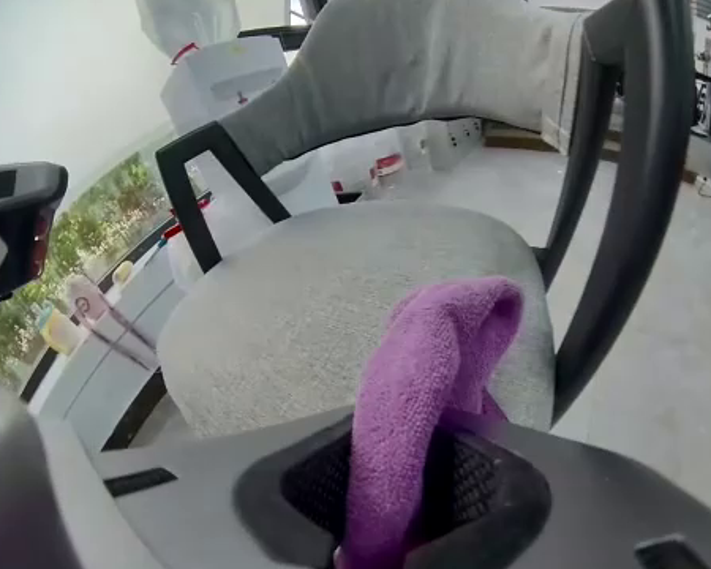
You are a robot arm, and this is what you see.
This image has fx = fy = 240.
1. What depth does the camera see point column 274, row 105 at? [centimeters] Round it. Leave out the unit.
36
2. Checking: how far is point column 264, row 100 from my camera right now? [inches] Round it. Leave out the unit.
14
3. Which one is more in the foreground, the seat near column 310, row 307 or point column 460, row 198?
seat near column 310, row 307
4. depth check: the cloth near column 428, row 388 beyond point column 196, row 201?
no
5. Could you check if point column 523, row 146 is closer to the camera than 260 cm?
yes
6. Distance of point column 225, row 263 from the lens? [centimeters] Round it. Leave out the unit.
36
